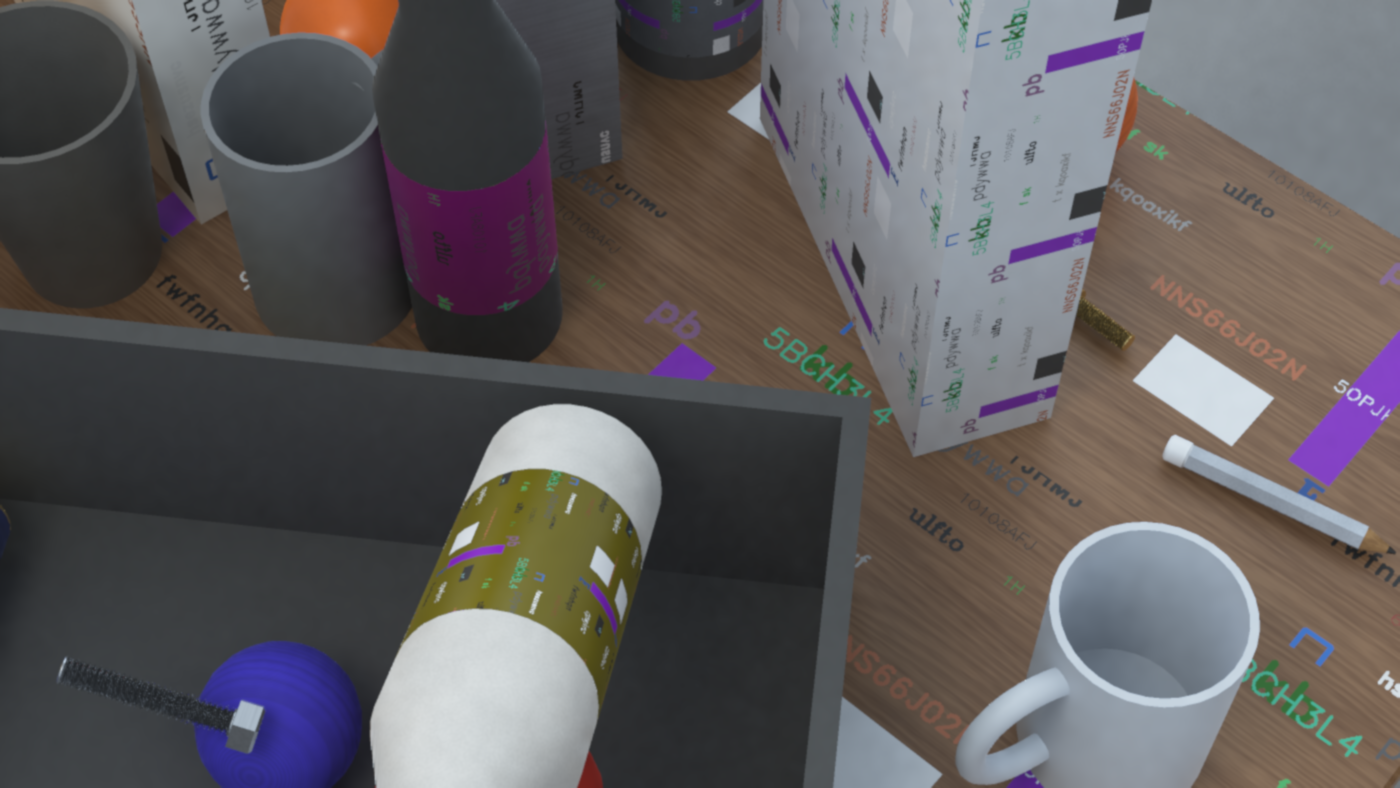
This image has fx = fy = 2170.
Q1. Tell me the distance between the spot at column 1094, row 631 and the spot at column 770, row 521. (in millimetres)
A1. 124

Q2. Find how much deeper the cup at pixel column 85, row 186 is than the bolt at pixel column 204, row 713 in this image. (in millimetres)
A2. 110

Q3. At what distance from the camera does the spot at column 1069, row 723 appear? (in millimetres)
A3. 722

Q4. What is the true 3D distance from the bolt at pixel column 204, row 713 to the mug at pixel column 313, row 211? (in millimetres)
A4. 196

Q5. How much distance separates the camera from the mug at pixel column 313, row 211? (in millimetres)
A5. 799

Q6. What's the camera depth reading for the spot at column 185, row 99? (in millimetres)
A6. 852

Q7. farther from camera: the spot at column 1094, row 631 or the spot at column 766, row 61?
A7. spot at column 766, row 61

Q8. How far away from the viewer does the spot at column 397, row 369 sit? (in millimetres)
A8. 723

